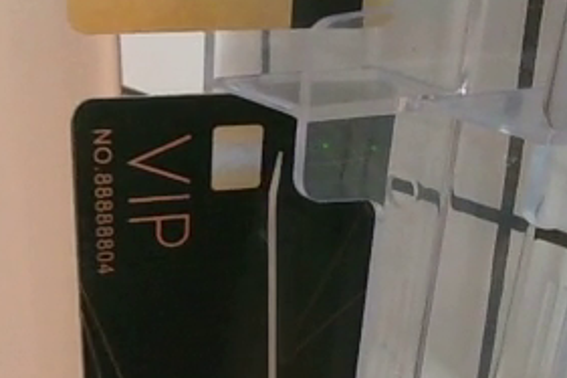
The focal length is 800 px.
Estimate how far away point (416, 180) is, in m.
0.226
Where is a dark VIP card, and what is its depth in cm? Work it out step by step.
Position in the image: (172, 168)
Opposite edges: (81, 314), (361, 299)
Size in pixels = √((361 - 81)² + (314 - 299)²) = 280 px
Physical size ≈ 4.8 cm
Distance from the camera = focal length × physical size / size in pixels = 800 × 4.8 / 280 = 13.7 cm
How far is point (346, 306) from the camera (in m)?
0.140
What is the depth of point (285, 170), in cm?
12.9
